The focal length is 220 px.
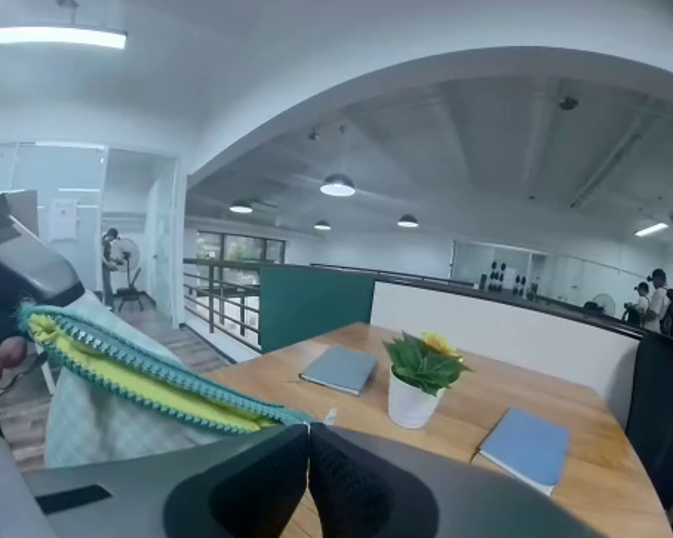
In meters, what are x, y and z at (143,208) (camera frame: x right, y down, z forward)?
(-3.278, -1.213, 3.114)

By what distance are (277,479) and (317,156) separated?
14.730 feet

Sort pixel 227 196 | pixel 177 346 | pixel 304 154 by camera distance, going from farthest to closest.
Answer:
pixel 227 196 > pixel 304 154 > pixel 177 346

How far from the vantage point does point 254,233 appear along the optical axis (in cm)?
512.5

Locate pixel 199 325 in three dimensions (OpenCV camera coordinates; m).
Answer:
(-1.810, 0.695, 2.567)

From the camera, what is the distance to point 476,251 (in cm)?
550.6

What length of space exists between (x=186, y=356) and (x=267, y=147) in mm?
3445

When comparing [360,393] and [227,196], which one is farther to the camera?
[227,196]

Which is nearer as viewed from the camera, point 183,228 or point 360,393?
point 360,393

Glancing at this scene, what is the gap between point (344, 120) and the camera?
311.5 centimetres

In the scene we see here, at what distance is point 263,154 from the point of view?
150.56 inches

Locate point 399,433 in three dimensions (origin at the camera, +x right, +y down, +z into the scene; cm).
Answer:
(11.9, 28.2, 32.3)

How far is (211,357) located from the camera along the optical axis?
1911mm

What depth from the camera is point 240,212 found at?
4.817 m

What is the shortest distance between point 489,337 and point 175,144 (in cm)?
359.6

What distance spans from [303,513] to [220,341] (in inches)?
95.77

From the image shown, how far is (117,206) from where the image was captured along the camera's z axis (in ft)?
9.039

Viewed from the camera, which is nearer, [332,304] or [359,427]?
[359,427]

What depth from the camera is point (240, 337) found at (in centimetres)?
223.6

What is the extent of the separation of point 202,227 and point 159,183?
1.633 metres

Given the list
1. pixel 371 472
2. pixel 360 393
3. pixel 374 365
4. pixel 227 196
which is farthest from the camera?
pixel 227 196

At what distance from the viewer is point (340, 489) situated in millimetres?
61

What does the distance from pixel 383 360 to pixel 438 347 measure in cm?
31.6
